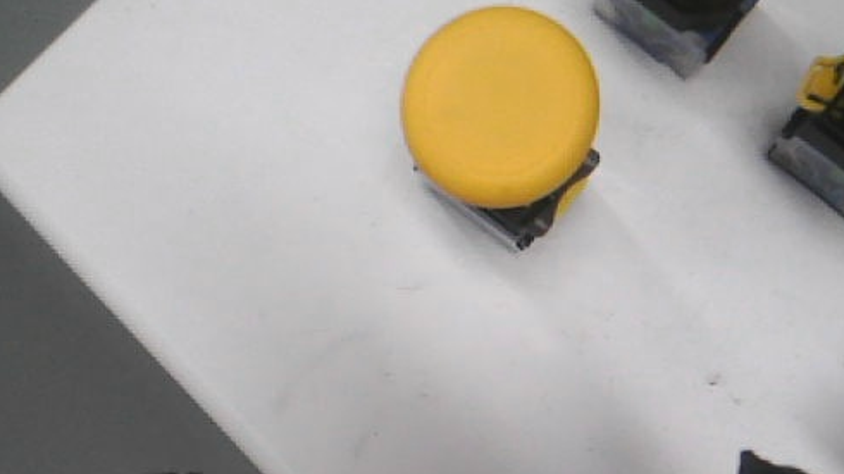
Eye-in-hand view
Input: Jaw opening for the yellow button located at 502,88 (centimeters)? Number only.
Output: 3.7
